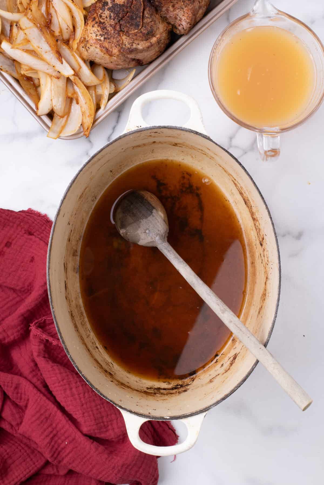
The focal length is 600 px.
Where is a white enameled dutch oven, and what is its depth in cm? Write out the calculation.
Location: (67, 274)
Edge pixels: (161, 454), (164, 90)
Apparent size = sqrt((164 - 161)**2 + (454 - 90)**2) = 364 px
Physical size ~ 39.6 cm
Depth = focal length * physical size / apparent size = 600 * 39.6 / 364 = 65.3 cm
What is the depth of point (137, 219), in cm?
66.3
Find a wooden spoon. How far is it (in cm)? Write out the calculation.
Location: (154, 232)
Edge pixels: (121, 198), (308, 405)
Apparent size = sqrt((308 - 121)**2 + (405 - 198)**2) = 279 px
Physical size ~ 30.5 cm
Depth = focal length * physical size / apparent size = 600 * 30.5 / 279 = 65.6 cm
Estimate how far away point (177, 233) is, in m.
0.689
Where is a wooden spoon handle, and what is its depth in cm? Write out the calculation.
Location: (238, 328)
Edge pixels: (158, 239), (308, 407)
Apparent size = sqrt((308 - 158)**2 + (407 - 239)**2) = 225 px
Physical size ~ 22.5 cm
Depth = focal length * physical size / apparent size = 600 * 22.5 / 225 = 60.0 cm
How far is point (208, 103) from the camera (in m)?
0.733
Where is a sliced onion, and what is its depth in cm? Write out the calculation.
Location: (84, 104)
Edge pixels: (76, 75), (88, 135)
Apparent size = sqrt((88 - 76)**2 + (135 - 75)**2) = 61 px
Physical size ~ 7.2 cm
Depth = focal length * physical size / apparent size = 600 * 7.2 / 61 = 70.8 cm
